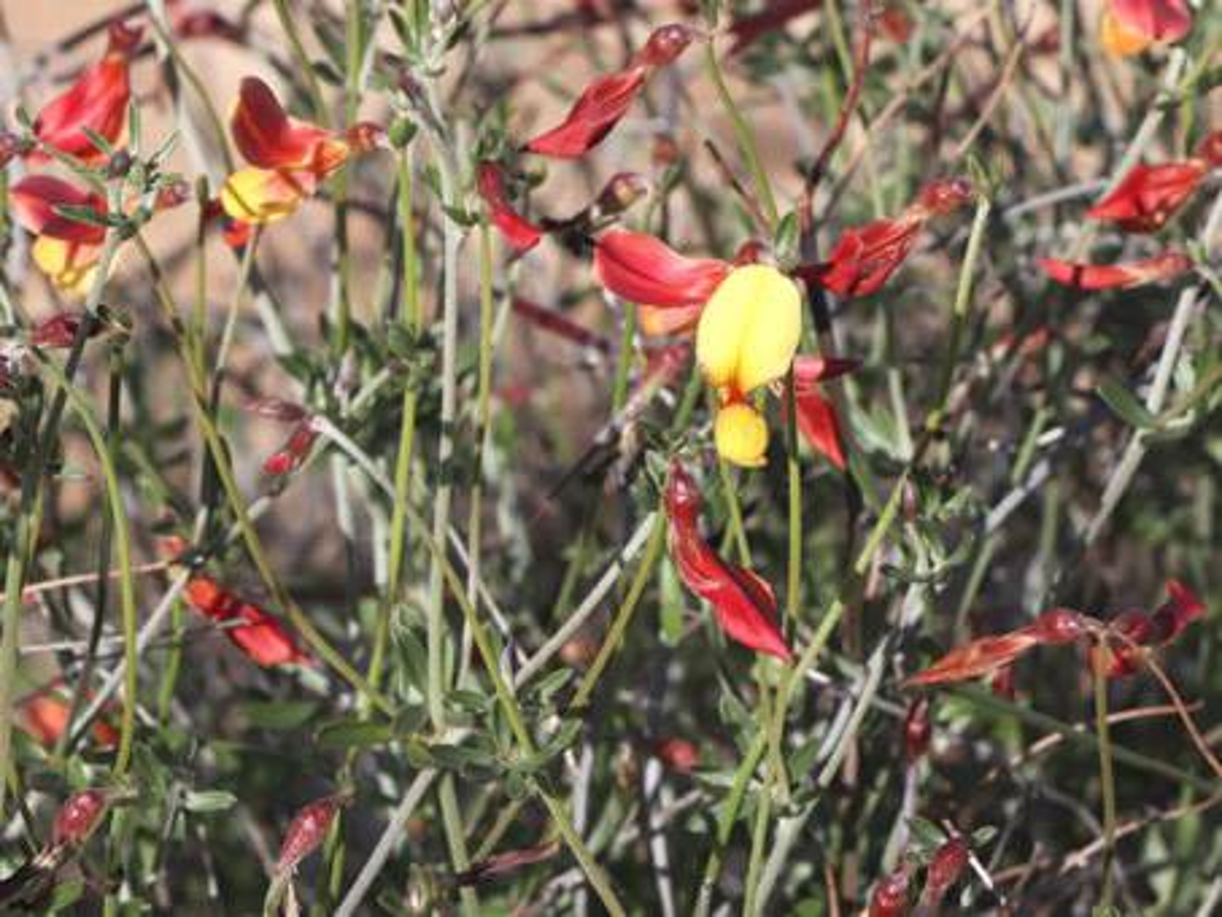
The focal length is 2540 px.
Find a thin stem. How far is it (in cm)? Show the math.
Location: (236, 497)
Edge pixels: (138, 238), (387, 713)
Apparent size = √((387 - 138)² + (713 - 238)²) = 536 px
Physical size ≈ 5.2 cm
Distance from the camera = focal length · physical size / apparent size = 2540 · 5.2 / 536 = 24.6 cm
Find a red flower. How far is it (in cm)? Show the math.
Location: (721, 575)
Edge pixels: (667, 486), (789, 662)
Apparent size = √((789 - 667)² + (662 - 486)²) = 214 px
Physical size ≈ 2.0 cm
Distance from the camera = focal length · physical size / apparent size = 2540 · 2.0 / 214 = 23.7 cm
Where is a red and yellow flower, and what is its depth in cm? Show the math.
Location: (729, 333)
Edge pixels: (621, 230), (842, 465)
Apparent size = √((842 - 621)² + (465 - 230)²) = 323 px
Physical size ≈ 2.9 cm
Distance from the camera = focal length · physical size / apparent size = 2540 · 2.9 / 323 = 22.8 cm
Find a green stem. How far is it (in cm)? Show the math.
Location: (864, 551)
Edge pixels: (697, 907), (988, 206)
Apparent size = √((988 - 697)² + (907 - 206)²) = 759 px
Physical size ≈ 7.7 cm
Distance from the camera = focal length · physical size / apparent size = 2540 · 7.7 / 759 = 25.8 cm
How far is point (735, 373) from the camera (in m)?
0.227
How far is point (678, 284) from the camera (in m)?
0.240
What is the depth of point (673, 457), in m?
0.234
